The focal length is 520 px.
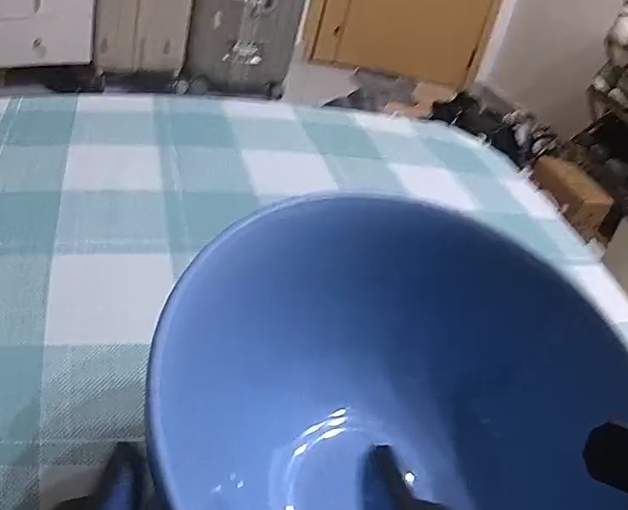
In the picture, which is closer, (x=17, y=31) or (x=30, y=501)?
(x=30, y=501)

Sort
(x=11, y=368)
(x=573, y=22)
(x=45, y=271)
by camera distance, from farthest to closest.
1. (x=573, y=22)
2. (x=45, y=271)
3. (x=11, y=368)

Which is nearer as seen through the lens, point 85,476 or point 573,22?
point 85,476

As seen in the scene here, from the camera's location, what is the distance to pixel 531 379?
0.214 meters

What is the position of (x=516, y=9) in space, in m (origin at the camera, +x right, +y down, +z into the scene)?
(1.237, -1.482, 2.701)

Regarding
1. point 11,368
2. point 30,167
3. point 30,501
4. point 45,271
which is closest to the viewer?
point 30,501

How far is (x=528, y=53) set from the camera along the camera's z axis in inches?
103.15

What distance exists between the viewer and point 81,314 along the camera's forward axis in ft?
1.023

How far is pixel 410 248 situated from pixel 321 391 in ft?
0.233

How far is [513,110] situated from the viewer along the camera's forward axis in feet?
8.954

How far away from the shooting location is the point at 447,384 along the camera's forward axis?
22.7cm

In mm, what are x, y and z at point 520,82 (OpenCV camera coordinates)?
(1193, -1000, 2698)

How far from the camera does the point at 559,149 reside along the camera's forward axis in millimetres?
2190

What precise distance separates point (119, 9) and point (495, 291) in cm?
175.4

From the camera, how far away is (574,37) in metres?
2.294

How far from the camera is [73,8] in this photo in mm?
1506

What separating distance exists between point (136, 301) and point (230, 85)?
165.8cm

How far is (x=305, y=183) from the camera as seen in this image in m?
0.520

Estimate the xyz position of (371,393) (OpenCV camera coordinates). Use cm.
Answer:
(2.6, 6.0, 22.3)

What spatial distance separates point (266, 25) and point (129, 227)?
60.84 inches

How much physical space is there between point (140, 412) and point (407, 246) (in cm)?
17.1

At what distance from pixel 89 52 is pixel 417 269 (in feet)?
5.858

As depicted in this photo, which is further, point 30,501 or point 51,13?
point 51,13
